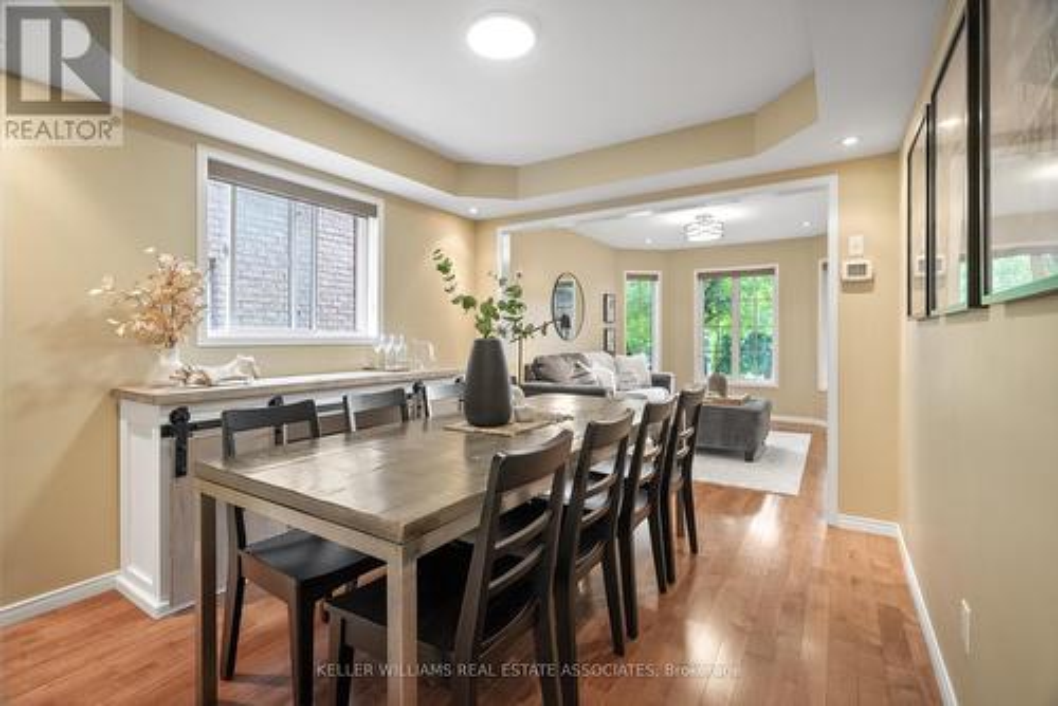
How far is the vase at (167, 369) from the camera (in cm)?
246.9
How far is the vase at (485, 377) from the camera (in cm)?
217.6
